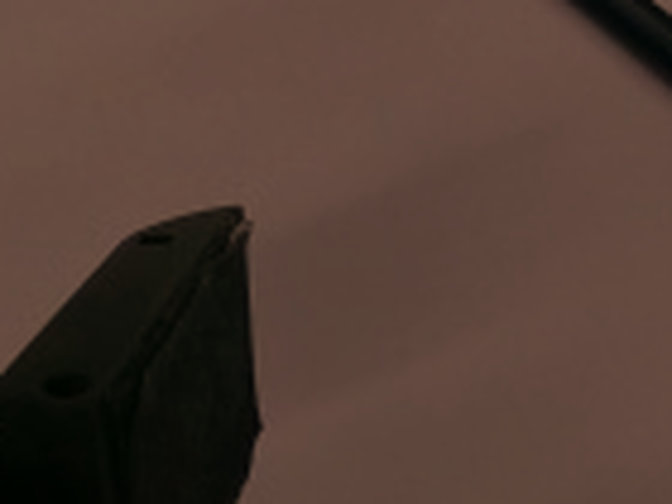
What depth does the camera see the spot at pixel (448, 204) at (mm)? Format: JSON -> {"estimate_mm": 164}
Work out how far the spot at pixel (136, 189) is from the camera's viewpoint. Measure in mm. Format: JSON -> {"estimate_mm": 167}
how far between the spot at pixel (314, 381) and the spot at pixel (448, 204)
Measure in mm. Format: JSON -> {"estimate_mm": 35}
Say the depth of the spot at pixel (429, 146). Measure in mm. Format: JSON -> {"estimate_mm": 165}
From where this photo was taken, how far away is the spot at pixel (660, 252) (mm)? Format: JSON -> {"estimate_mm": 161}
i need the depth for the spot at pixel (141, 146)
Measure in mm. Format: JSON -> {"estimate_mm": 168}
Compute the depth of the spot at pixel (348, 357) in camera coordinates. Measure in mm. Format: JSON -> {"estimate_mm": 163}
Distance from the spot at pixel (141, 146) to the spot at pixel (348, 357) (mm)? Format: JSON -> {"estimate_mm": 46}
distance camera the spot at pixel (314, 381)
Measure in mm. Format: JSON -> {"estimate_mm": 164}
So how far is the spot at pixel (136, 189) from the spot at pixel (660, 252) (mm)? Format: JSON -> {"estimate_mm": 82}
